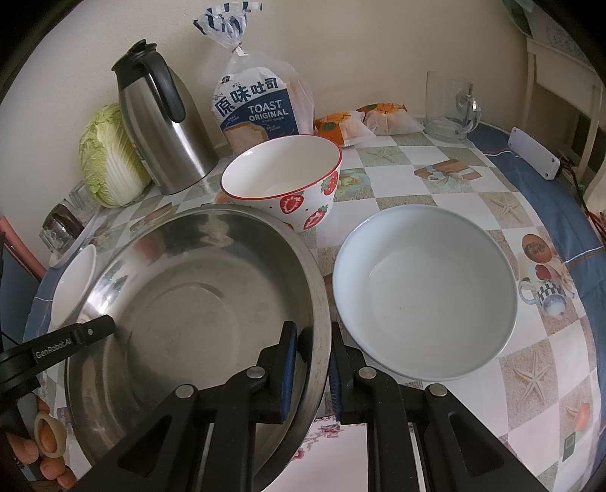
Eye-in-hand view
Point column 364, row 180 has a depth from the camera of 25.7 cm.
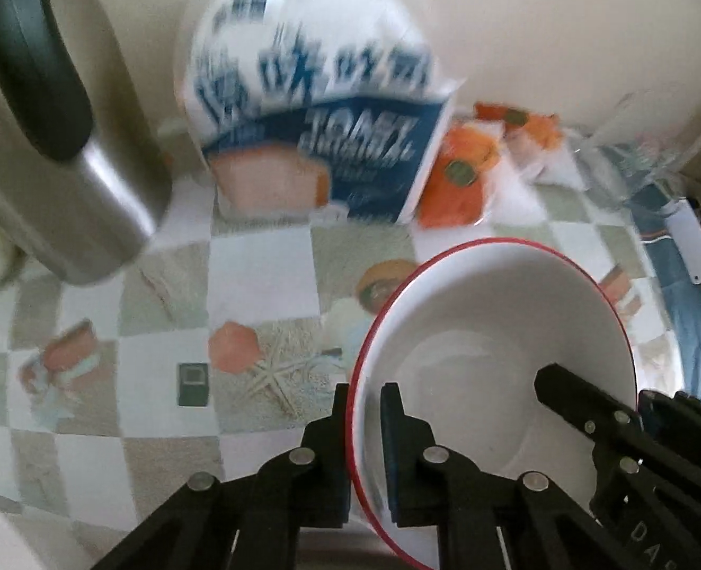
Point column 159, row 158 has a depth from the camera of 19.2 cm.
